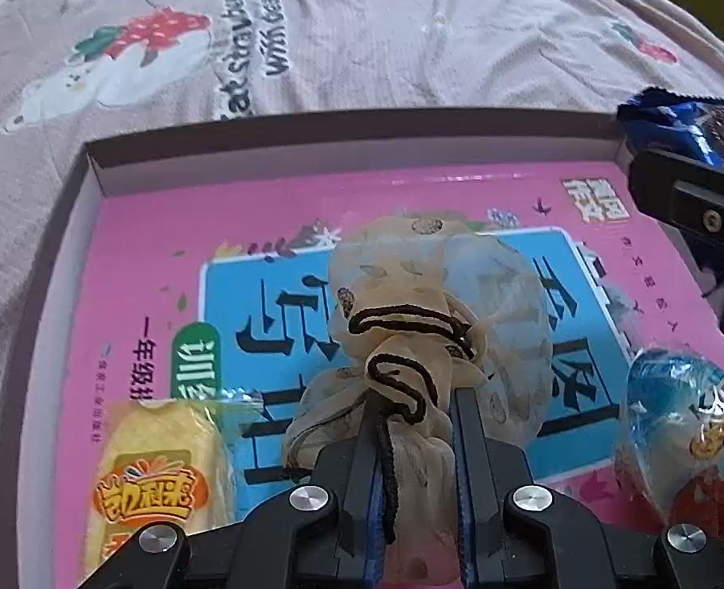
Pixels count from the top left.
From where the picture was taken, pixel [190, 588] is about 6.6 cm away.
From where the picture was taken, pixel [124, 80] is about 29.0 cm away.
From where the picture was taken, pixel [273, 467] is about 15.5 cm away.
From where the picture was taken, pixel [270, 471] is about 15.4 cm away.
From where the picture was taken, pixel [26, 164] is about 23.7 cm away.
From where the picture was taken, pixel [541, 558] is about 6.8 cm away.
